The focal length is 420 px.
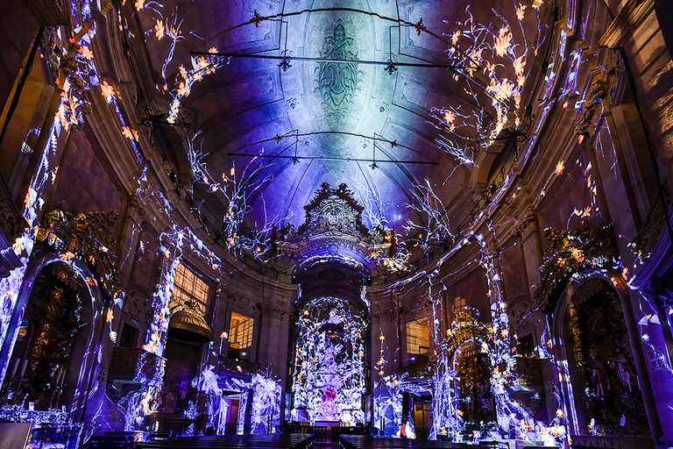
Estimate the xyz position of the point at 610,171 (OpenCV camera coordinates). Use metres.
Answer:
(4.88, -0.95, 7.45)

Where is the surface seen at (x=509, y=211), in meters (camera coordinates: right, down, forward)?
(5.12, -0.38, 12.35)

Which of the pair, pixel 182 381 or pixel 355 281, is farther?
pixel 355 281

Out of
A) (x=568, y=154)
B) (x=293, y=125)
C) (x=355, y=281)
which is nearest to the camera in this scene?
(x=568, y=154)

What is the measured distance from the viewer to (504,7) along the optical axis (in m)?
11.7

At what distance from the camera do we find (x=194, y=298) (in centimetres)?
1519

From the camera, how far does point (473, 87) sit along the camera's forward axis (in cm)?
1384

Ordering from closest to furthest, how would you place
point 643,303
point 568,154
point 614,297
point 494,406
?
point 643,303 → point 614,297 → point 568,154 → point 494,406

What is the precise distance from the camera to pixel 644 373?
629 cm

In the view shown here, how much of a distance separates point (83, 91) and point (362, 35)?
9.82 metres

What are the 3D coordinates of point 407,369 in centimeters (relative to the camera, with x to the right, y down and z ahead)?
(299, 607, 1748)

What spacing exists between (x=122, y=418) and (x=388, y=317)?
12589 millimetres

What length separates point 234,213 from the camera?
60.2 feet

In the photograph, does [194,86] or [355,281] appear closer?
[194,86]

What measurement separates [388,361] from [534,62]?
13.6 metres

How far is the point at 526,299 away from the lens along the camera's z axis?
36.1 feet

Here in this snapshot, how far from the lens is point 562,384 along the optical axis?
879cm

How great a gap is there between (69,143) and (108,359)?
4979 mm

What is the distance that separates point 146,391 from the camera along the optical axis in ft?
37.1

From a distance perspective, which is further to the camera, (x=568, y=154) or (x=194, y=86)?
(x=194, y=86)

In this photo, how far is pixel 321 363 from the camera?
26.7 meters

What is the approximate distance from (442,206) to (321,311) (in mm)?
14330

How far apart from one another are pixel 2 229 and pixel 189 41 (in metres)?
9.16
